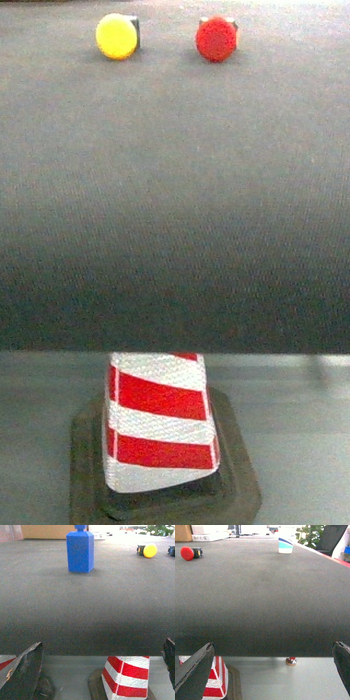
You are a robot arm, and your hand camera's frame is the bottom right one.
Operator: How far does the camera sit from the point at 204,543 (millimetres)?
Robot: Around 945 mm.
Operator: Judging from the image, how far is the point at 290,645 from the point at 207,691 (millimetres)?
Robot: Around 704 mm.
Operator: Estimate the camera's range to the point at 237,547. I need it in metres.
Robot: Around 0.776 m.
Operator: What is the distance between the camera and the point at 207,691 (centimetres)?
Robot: Around 72.5 cm.
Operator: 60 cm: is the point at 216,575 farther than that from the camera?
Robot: No.
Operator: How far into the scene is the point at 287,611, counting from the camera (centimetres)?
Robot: Around 20.4 cm.
